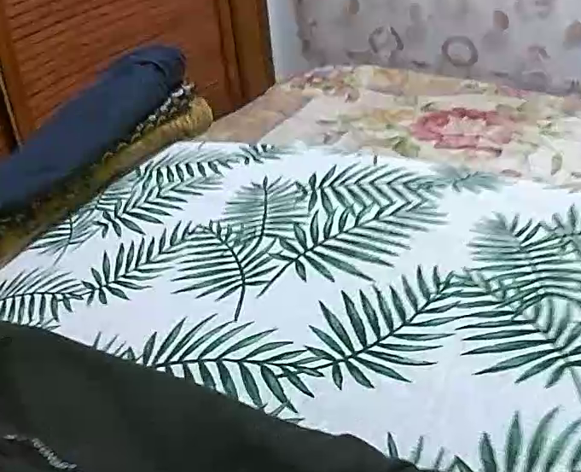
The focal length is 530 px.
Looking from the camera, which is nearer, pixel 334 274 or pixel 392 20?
pixel 334 274

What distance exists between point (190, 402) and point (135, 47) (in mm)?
1150

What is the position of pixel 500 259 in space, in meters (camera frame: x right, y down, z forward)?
(0.138, 0.012, 0.331)

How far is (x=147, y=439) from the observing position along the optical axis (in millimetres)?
237

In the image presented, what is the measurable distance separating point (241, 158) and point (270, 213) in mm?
124

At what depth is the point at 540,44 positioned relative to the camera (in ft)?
6.083

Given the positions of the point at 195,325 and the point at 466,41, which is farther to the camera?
the point at 466,41

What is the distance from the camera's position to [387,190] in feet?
1.386

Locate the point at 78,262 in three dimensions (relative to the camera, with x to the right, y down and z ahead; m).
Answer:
(-0.180, 0.013, 0.421)

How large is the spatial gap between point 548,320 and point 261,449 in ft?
0.590

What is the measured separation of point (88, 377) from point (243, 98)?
1396 mm

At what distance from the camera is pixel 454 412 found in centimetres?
23.6

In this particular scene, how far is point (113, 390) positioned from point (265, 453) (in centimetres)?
9.8

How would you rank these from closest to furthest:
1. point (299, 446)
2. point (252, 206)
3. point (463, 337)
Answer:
point (299, 446) < point (463, 337) < point (252, 206)

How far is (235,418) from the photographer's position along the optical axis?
236 millimetres

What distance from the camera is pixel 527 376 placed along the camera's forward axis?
24.6 cm

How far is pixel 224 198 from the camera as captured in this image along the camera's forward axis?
0.461 meters

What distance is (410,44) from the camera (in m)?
2.139

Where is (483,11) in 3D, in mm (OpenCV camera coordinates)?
(707, -948, 1916)

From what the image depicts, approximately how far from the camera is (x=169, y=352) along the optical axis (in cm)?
31.1

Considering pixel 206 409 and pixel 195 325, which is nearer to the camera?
pixel 206 409

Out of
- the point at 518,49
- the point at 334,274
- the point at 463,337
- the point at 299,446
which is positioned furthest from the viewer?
the point at 518,49

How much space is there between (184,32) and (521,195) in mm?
1170
